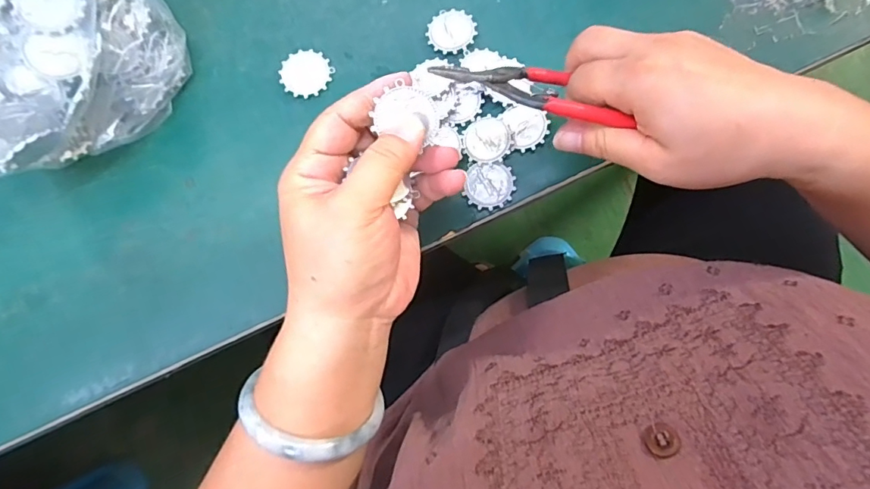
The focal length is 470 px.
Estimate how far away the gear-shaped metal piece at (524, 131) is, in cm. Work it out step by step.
Endpoints: (502, 122), (550, 122)
Physical size ≈ 3.1 cm
Size in pixels = 550 - 502 = 48 px
Distance = focal length * physical size / size in pixels = 470 * 3.1 / 48 = 30.4 cm
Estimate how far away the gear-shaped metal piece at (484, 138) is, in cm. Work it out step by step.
Endpoints: (462, 138), (511, 138)
Physical size ≈ 3.2 cm
Size in pixels = 511 - 462 = 49 px
Distance = focal length * physical size / size in pixels = 470 * 3.2 / 49 = 30.7 cm
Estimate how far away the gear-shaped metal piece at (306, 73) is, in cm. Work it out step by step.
Endpoints: (278, 72), (333, 72)
Physical size ≈ 3.8 cm
Size in pixels = 333 - 278 = 55 px
Distance = focal length * physical size / size in pixels = 470 * 3.8 / 55 = 32.5 cm
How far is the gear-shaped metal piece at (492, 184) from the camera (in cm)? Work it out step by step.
Endpoints: (464, 189), (516, 188)
Physical size ≈ 3.3 cm
Size in pixels = sqrt((516 - 464)^2 + (189 - 188)^2) = 52 px
Distance = focal length * physical size / size in pixels = 470 * 3.3 / 52 = 29.8 cm
